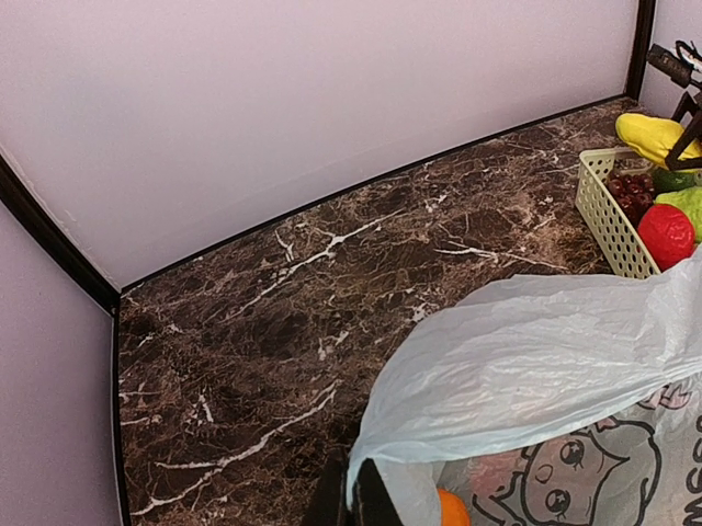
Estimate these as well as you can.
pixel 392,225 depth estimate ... 506 mm
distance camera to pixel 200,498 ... 318 mm
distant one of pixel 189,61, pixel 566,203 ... pixel 566,203
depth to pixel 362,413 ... 351 mm
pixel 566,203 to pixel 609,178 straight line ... 75 mm
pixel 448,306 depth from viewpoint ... 409 mm
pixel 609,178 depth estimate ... 420 mm
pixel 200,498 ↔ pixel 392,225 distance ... 410 mm
